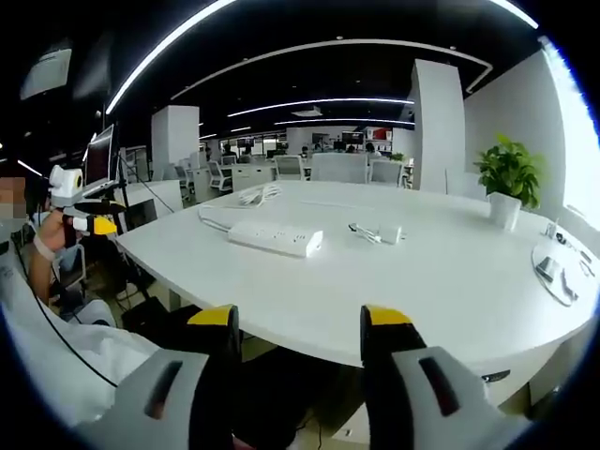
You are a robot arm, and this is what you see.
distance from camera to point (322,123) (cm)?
498.0 cm

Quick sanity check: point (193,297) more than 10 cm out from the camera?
yes

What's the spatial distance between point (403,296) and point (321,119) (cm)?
554.8 cm

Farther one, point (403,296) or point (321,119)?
point (321,119)

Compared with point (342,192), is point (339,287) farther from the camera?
no

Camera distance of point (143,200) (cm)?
158.0 cm

